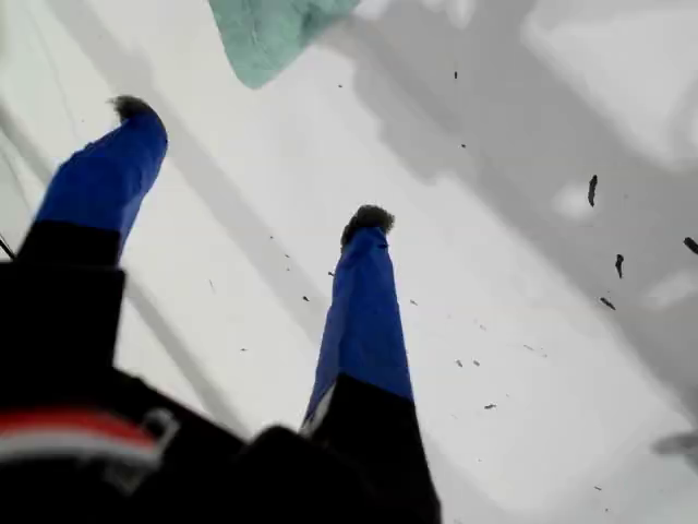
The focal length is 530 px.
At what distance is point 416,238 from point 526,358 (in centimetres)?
7.1

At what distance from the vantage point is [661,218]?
0.573 ft

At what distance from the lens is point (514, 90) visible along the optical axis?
0.596ft

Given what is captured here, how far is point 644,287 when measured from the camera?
7.48 inches

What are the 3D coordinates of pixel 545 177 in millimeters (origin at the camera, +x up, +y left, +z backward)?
(30, -71, -190)

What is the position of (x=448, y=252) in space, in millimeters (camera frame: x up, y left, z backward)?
(5, -44, -228)

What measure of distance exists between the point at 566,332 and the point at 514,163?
73mm

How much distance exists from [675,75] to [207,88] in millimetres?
203

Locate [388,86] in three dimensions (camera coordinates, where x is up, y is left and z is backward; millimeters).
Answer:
(69, -17, -209)

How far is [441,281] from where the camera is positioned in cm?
23.8

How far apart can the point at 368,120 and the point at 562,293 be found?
10.4 cm

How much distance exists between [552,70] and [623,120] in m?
0.03

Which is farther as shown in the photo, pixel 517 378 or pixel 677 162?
pixel 517 378

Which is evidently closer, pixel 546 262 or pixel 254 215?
pixel 546 262

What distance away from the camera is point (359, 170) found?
0.778 ft

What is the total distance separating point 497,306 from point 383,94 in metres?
0.10

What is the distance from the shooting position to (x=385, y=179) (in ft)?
0.75

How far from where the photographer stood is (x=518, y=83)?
0.591 ft

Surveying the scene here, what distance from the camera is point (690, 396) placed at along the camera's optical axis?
199 millimetres

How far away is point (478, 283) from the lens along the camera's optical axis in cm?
22.7

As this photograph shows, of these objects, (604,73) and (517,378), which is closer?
(604,73)
